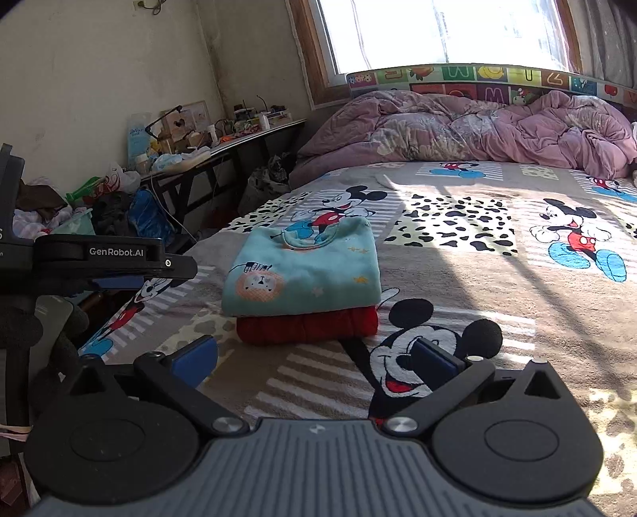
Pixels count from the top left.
The cartoon-mouse bedspread @ x=477, y=286 lies at a distance from the crumpled pink quilt @ x=477, y=127 of about 93.5 centimeters.
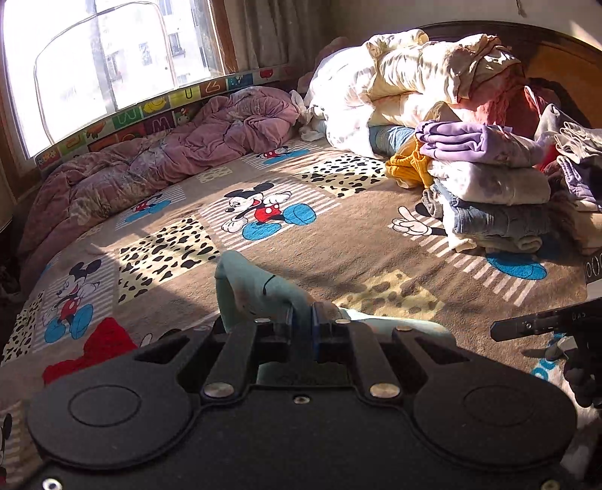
The crumpled pink quilt @ x=169, y=158 lies at a distance from the red garment @ x=102, y=345 of about 99.2 centimeters.
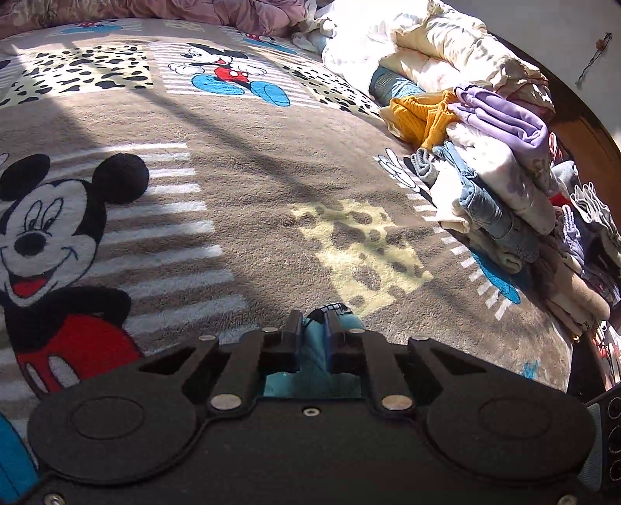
Pixel x=284, y=16 lies at a distance from the cream duvet @ x=419, y=50 of about 58.8 centimeters.
